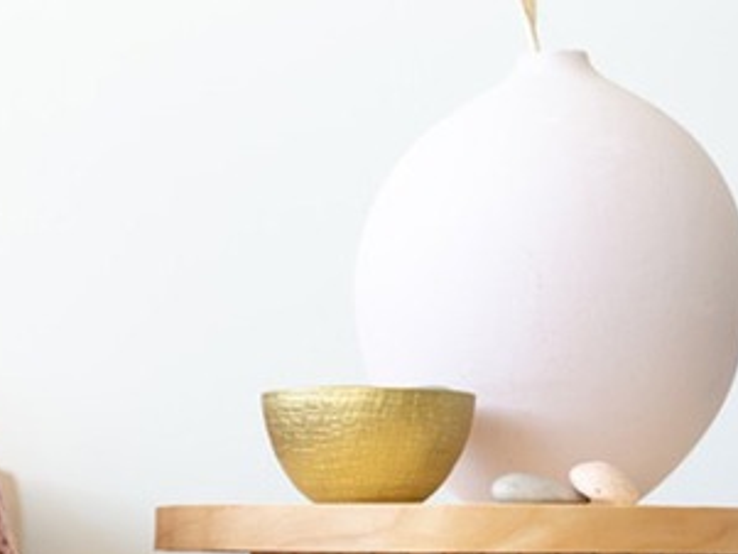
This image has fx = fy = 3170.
Operator: What's the span of the gold bowl @ x=366, y=440 along its longest direction? Tell me briefly.
Robot: Probably 0.12 meters.
